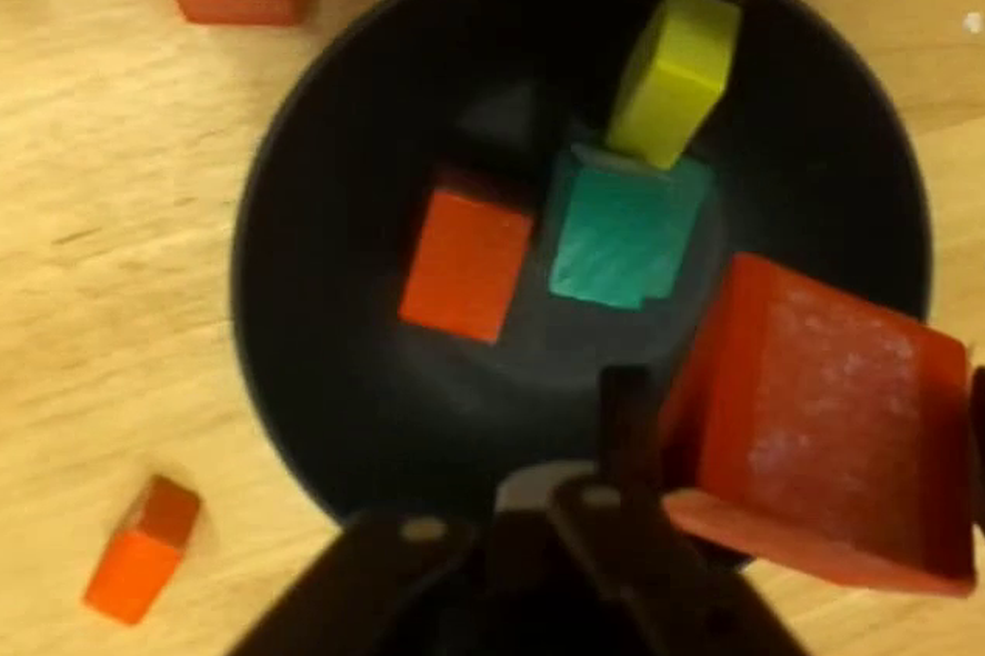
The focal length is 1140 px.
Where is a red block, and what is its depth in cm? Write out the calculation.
Location: (816, 433)
Endpoints: (678, 376), (968, 489)
Apparent span = sqrt((968 - 678)**2 + (489 - 376)**2) = 311 px
Actual span ~ 4.4 cm
Distance = focal length * actual span / apparent span = 1140 * 4.4 / 311 = 16.1 cm
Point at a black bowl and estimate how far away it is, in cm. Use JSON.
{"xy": [466, 79], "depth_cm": 30.5}
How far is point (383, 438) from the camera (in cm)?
31.1
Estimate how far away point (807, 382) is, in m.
0.162
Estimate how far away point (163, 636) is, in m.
0.357
